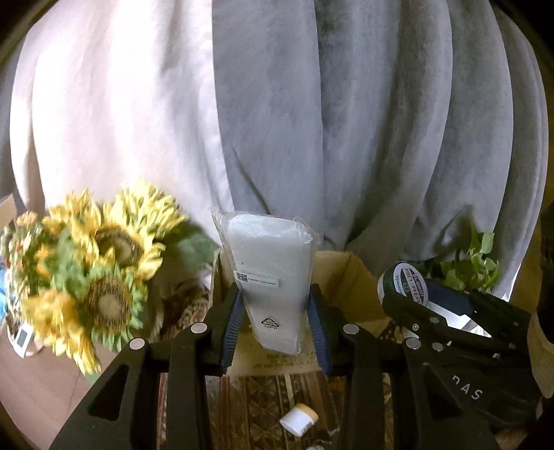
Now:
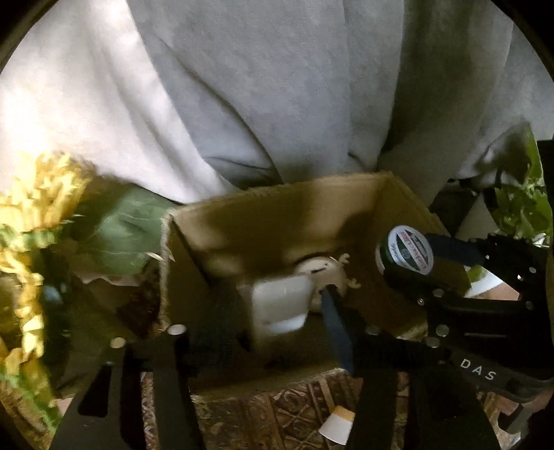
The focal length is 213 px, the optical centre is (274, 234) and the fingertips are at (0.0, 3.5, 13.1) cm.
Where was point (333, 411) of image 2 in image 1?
[295, 407]
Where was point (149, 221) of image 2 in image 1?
[207, 250]
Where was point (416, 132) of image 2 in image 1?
[368, 226]
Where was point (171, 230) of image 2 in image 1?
[217, 260]
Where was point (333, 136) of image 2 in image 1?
[314, 226]
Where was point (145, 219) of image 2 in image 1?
[205, 248]
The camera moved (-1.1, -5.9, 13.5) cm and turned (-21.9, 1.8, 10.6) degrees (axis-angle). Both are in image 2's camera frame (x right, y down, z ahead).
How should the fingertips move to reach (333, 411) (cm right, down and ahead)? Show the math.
Match in image 1: (295, 407)
Lens distortion: too large to triangulate
Depth by eye ≈ 16.6 cm
Right of the camera ≈ 6.4 cm
Down from the camera ≈ 19.3 cm
Offset = (right, down, depth) - fingertips = (6.4, 19.3, 16.6) - (0.0, 3.5, 13.1) = (6.4, 15.8, 3.5) cm
If I closed now, would that point be between the fingertips? no
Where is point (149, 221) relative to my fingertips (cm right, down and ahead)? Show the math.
Match in image 1: (207, 250)
Lens distortion: too large to triangulate
Depth by eye ≈ 14.9 cm
Right of the camera ≈ -10.0 cm
Down from the camera ≈ -1.1 cm
Offset = (right, down, depth) - fingertips = (-10.0, -1.1, 14.9) - (0.0, 3.5, 13.1) = (-10.0, -4.6, 1.8) cm
If I closed now, would that point be between the fingertips? no
